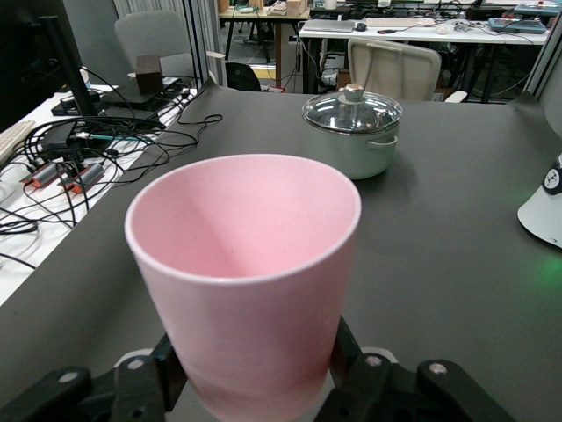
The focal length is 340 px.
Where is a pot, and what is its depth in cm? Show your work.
Location: (352, 127)
Opposite edges: (302, 110), (394, 148)
Apparent size = √((394 - 302)² + (148 - 110)²) = 100 px
Real size ≈ 23.3 cm
Depth = focal length × real size / apparent size = 340 × 23.3 / 100 = 79.2 cm
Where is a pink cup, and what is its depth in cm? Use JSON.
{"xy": [241, 241], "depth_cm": 14.5}
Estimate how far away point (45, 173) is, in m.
0.840
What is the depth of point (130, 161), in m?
0.922
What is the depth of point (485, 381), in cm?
46.6
